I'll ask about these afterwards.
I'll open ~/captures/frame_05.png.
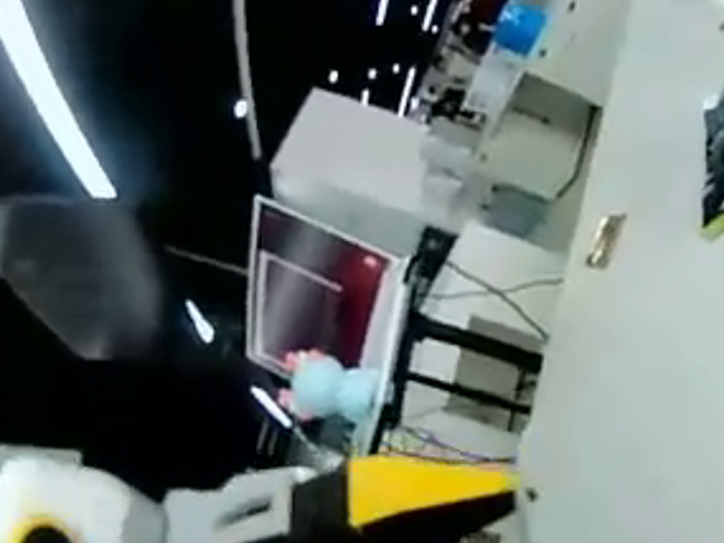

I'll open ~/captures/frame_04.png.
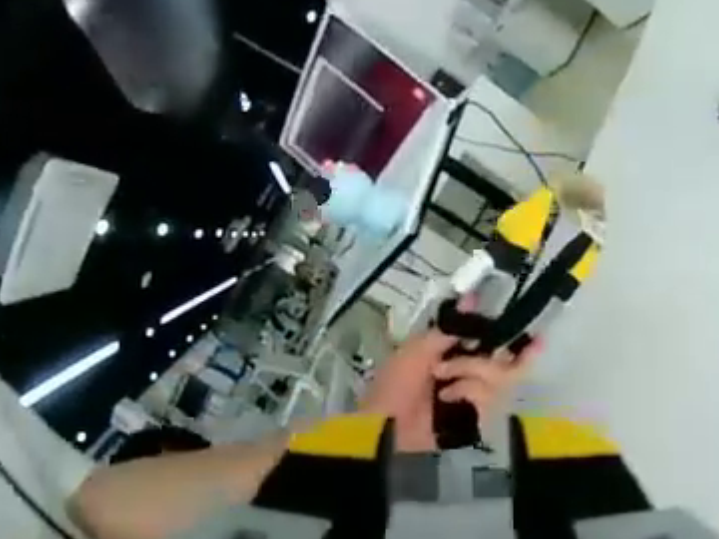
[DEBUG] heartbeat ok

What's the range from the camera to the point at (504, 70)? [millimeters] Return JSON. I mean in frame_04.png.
{"answer_mm": 3695}

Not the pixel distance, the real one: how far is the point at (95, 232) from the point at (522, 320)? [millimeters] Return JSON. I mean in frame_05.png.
{"answer_mm": 1727}

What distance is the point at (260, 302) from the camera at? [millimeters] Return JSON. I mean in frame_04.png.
{"answer_mm": 6272}

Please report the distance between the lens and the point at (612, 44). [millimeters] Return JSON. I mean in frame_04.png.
{"answer_mm": 2359}

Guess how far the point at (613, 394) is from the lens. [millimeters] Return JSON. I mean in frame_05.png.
{"answer_mm": 371}

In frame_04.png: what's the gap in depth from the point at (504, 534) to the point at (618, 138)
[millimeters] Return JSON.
{"answer_mm": 183}

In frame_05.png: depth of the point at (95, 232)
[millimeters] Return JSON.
{"answer_mm": 648}

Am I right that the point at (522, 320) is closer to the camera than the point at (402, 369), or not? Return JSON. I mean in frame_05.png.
{"answer": false}

